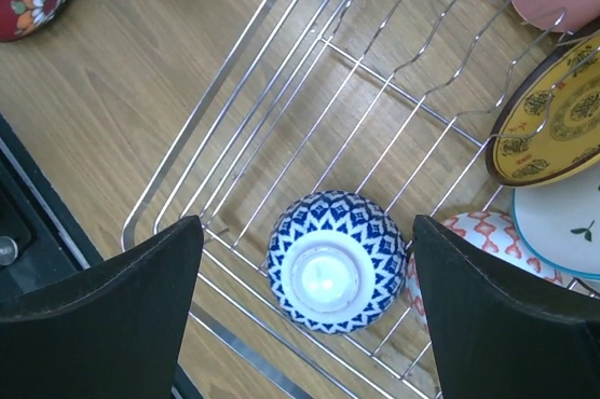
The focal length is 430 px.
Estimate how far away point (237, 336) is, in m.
0.396
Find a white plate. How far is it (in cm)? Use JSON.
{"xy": [595, 223], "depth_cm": 24.4}
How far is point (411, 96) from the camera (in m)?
0.367
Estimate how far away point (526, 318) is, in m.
0.065
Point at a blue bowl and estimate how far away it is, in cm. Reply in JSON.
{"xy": [336, 247], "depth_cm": 30.3}
